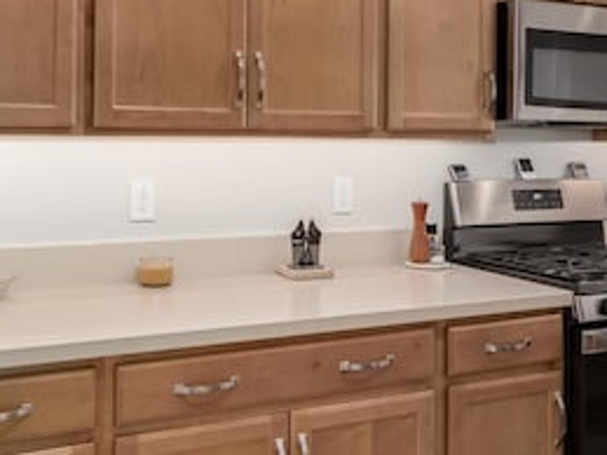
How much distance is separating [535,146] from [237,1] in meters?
1.48

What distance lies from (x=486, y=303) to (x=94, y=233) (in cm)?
117

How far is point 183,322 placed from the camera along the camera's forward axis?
6.26 feet

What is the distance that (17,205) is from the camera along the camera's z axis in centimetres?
224

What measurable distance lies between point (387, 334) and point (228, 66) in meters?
0.85

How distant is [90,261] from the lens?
7.64 feet

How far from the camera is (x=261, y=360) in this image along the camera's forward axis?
195 centimetres

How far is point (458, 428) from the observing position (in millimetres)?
2240

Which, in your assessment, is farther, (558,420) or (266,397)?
(558,420)

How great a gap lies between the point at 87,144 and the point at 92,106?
328mm

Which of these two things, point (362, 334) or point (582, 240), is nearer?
point (362, 334)

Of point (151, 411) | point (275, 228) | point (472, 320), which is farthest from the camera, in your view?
point (275, 228)

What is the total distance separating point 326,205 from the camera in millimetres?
2707

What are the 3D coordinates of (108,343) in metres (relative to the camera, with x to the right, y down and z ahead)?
(-0.44, 0.25, 1.76)

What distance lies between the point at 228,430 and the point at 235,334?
0.23m

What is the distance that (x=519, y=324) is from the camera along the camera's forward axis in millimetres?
2300

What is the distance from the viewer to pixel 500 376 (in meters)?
2.29

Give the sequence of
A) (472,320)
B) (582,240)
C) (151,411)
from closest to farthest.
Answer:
(151,411) < (472,320) < (582,240)

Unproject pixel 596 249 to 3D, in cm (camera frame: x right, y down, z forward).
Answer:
(110, 7, 299)

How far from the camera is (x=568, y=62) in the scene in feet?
8.95

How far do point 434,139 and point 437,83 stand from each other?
0.85ft

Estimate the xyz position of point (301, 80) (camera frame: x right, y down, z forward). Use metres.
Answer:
(-0.01, -0.44, 2.27)
